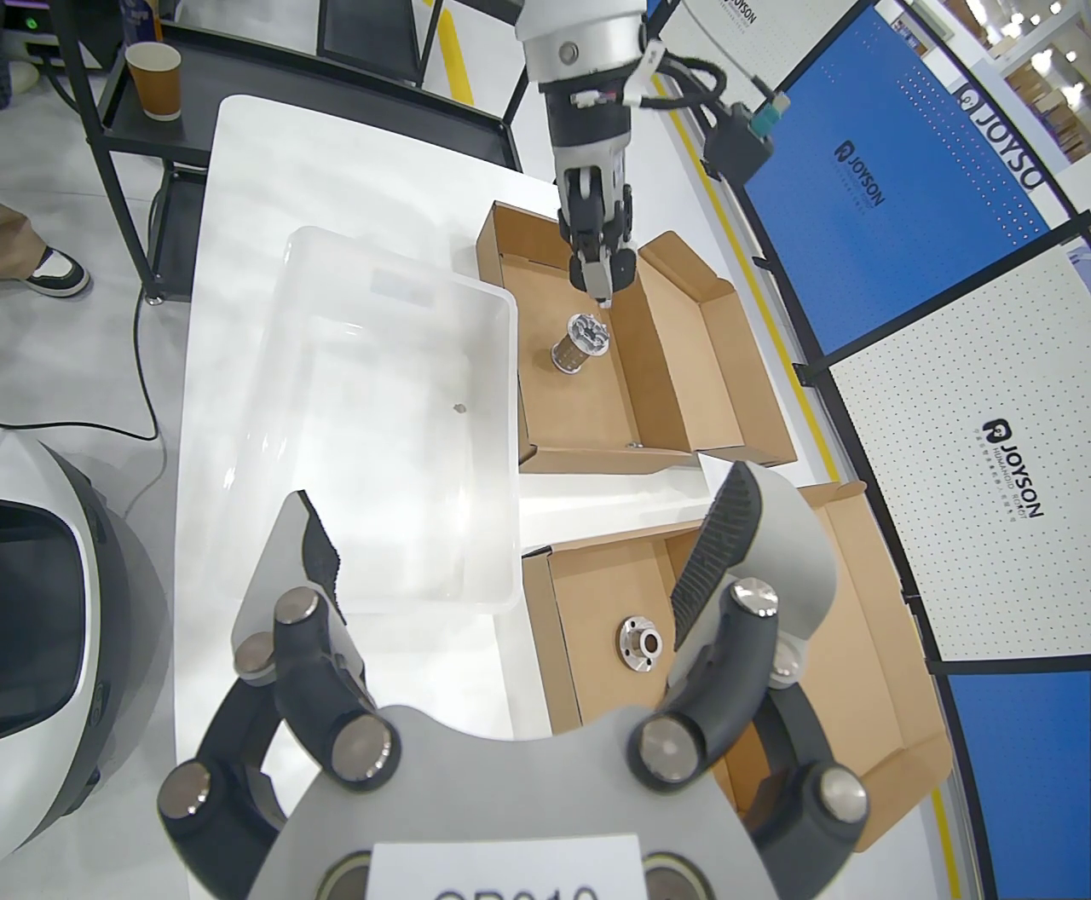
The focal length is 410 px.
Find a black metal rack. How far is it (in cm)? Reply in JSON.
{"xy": [222, 66], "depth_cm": 72.5}
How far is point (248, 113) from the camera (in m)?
0.441
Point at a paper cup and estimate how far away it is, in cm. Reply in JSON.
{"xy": [153, 64], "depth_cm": 56.7}
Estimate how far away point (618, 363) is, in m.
0.567
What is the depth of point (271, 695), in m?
0.077
